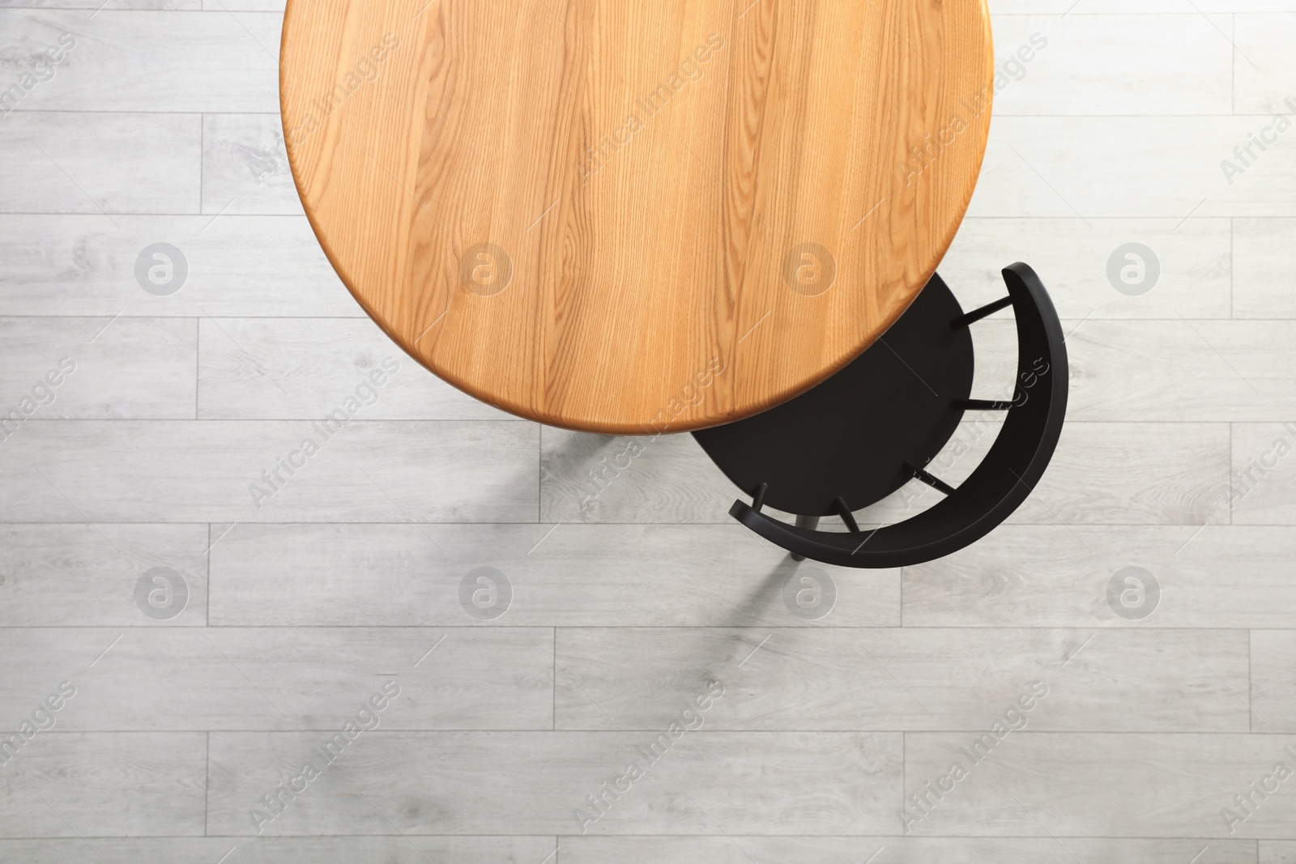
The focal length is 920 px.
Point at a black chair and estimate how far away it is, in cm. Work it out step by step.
Position in the image: (902, 434)
Opposite edges: (739, 520), (1066, 349)
Size in pixels = sqrt((1066 - 739)^2 + (520 - 349)^2) = 369 px
Real size: about 52.9 cm
Depth = focal length * real size / size in pixels = 920 * 52.9 / 369 = 131.9 cm
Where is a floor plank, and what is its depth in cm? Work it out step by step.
Position in the image: (561, 784)
Opposite edges: (214, 784), (898, 784)
Size in pixels = 898 - 214 = 684 px
Real size: about 121.5 cm
Depth = focal length * real size / size in pixels = 920 * 121.5 / 684 = 163.4 cm
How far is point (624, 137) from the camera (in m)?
1.091
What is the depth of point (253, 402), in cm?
165.6
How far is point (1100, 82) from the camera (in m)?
1.692
